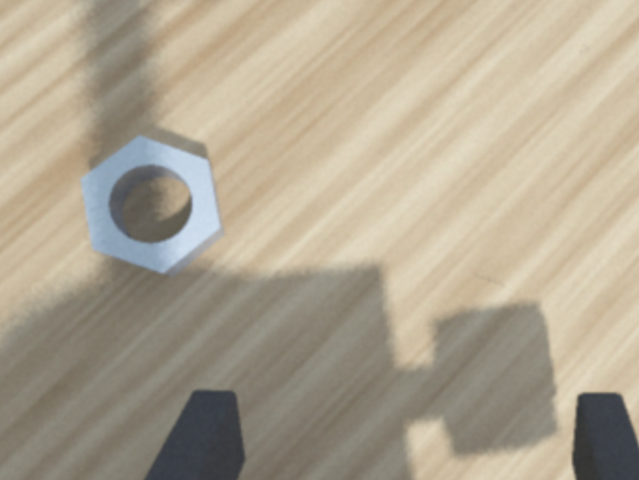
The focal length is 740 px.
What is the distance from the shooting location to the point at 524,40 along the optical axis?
0.185m

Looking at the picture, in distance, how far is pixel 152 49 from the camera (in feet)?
0.592

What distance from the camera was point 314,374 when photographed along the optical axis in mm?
173

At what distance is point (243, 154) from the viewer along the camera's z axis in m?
0.178

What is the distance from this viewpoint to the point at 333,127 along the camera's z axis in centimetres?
18.0

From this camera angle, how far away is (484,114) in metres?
0.182

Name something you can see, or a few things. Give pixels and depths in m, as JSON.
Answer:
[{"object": "nut", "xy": [135, 170], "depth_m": 0.166}]

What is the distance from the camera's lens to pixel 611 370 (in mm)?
176
